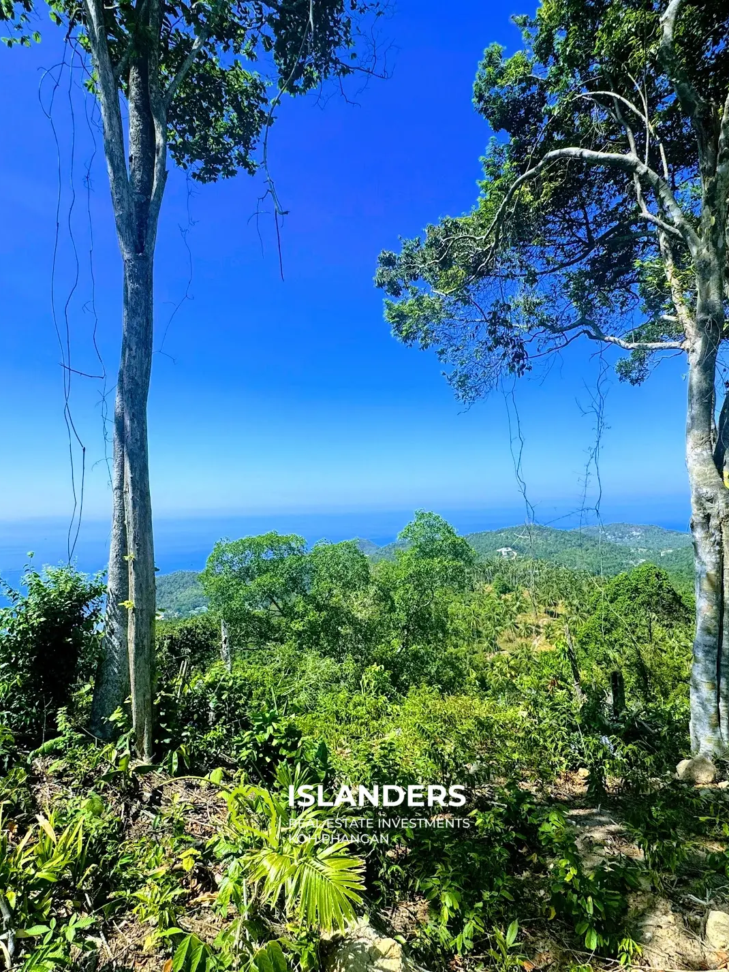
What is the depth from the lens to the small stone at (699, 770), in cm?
403.1
